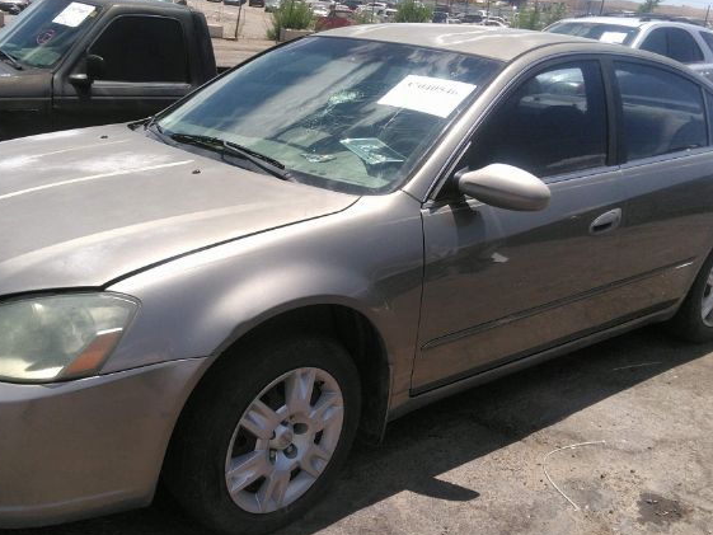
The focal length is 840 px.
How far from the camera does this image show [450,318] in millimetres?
3163

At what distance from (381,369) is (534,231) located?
90cm

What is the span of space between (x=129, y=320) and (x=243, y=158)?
1.17 meters

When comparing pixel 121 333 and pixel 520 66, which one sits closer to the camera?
pixel 121 333

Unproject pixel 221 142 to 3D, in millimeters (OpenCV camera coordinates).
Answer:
(-555, -513, 3431)

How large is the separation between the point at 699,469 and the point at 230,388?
2204 mm

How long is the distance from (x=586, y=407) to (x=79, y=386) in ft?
8.70

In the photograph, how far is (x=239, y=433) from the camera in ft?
8.54

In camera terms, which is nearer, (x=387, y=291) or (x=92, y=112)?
(x=387, y=291)

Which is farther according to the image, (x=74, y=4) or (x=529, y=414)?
(x=74, y=4)

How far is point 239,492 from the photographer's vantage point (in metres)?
2.63

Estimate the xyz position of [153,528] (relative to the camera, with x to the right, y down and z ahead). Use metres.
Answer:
(-0.68, 0.87, 2.75)

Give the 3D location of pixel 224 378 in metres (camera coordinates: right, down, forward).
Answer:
(-0.39, 0.33, 2.47)

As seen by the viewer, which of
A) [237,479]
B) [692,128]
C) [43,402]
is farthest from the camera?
[692,128]

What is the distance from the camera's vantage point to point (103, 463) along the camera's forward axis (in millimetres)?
2282

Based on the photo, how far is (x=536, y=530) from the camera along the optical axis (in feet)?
9.96

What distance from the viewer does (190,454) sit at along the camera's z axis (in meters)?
2.46

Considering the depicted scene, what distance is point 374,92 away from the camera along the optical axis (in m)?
3.48

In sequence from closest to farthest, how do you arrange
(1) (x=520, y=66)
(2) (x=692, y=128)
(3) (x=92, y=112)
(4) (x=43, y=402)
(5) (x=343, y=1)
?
1. (4) (x=43, y=402)
2. (1) (x=520, y=66)
3. (2) (x=692, y=128)
4. (3) (x=92, y=112)
5. (5) (x=343, y=1)

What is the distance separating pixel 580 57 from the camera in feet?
12.6

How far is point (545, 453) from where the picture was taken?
3593 mm

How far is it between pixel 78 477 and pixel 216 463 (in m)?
0.42

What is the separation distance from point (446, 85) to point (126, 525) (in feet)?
6.77
